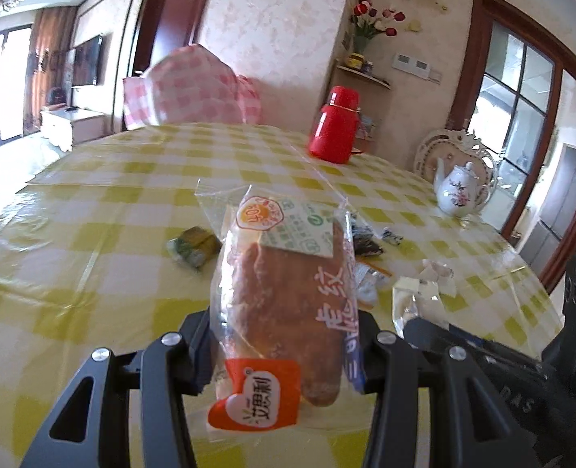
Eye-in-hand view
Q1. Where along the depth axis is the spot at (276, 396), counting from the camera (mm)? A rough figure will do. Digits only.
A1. 64

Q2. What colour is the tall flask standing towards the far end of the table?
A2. The flask is red.

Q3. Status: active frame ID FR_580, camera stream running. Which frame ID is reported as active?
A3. The active frame ID is FR_580.

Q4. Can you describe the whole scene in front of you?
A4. My black gripper is around a clear plastic packet with brown contents and orange labels, above a long table with a yellowish checked covering. Further back on the table are a red flask, a white patterned teapot and some small items. Behind it are a chair with a pink and white cover, a wall shelf with red flowers, and windows.

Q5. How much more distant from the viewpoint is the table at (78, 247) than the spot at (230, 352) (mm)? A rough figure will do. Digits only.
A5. 131

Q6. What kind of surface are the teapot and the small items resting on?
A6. A table with a yellowish checked covering.

